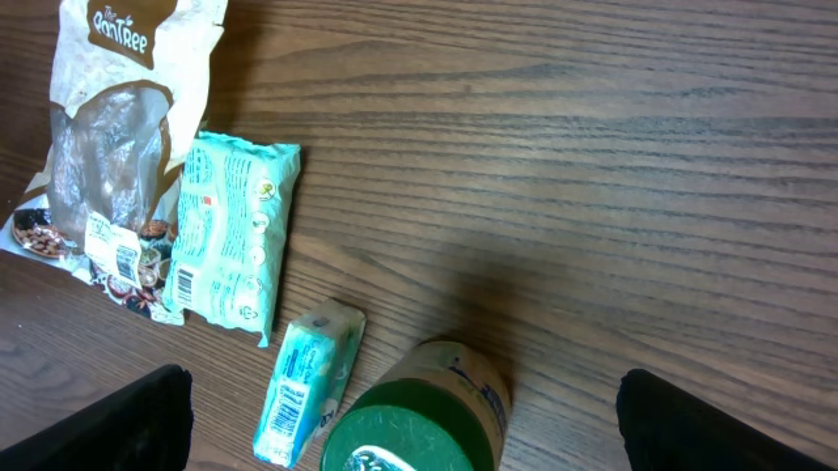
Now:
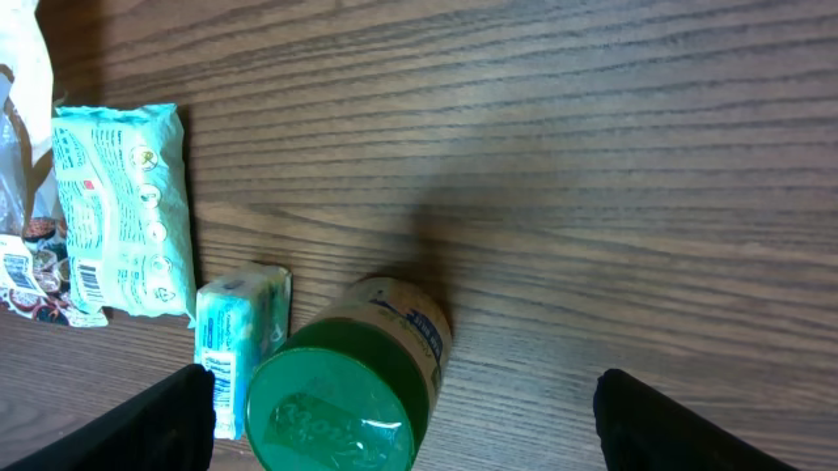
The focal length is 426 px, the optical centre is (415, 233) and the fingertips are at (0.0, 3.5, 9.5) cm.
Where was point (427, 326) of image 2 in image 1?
[497, 403]
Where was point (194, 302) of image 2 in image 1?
[278, 328]
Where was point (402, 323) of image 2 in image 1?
[478, 397]
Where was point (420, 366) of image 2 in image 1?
[491, 444]
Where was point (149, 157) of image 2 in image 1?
[269, 189]
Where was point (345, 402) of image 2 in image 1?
[422, 466]
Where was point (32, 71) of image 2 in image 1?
[190, 98]
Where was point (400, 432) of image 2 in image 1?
out of view
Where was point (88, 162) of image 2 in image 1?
[213, 182]
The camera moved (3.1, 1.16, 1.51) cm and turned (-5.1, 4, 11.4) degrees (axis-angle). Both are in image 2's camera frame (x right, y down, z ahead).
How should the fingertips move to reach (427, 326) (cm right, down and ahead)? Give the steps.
Match in image 1: (497, 403)
Lens distortion: small
Without the rotation = (497, 403) rotated by (5.1, -4, -11.4) degrees = (492, 343)
Shift in x = 492 - 427 = 65 px
Pixels from centre = 492 - 415 = 77 px
Depth = (focal length * move right - pixels from centre * move ahead) / shift = (426 * 3.1 - 77 * 1.51) / 65 = (1320.6 - 116.27) / 65 = 1204.33 / 65 = 18.5 cm
Right of the camera = (x - centre x) * depth / focal length = (427 - 415) * 18.5 / 426 = 0.5 cm
Down from the camera = (y - centre y) * depth / focal length = (326 - 233) * 18.5 / 426 = 4.0 cm
Offset = (right, down, depth) - fingertips = (0.5, 4.0, 18.5) - (0.0, 3.5, 9.5) = (0.5, 0.5, 9.0) cm
Between the fingers? no
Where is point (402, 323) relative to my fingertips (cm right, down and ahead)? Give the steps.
Match in image 1: (478, 397)
Lens distortion: small
Without the rotation = (478, 397) rotated by (5.1, -4, -11.4) degrees = (473, 342)
Shift in x = 473 - 402 = 71 px
Pixels from centre = 473 - 415 = 58 px
Depth = (focal length * move right - pixels from centre * move ahead) / shift = (426 * 3.1 - 58 * 1.51) / 71 = (1320.6 - 87.58) / 71 = 1233.02 / 71 = 17.4 cm
Right of the camera = (x - centre x) * depth / focal length = (402 - 415) * 17.4 / 426 = -0.5 cm
Down from the camera = (y - centre y) * depth / focal length = (323 - 233) * 17.4 / 426 = 3.7 cm
Offset = (right, down, depth) - fingertips = (-0.5, 3.7, 17.4) - (0.0, 3.5, 9.5) = (-0.5, 0.2, 7.9) cm
Between the fingers? no
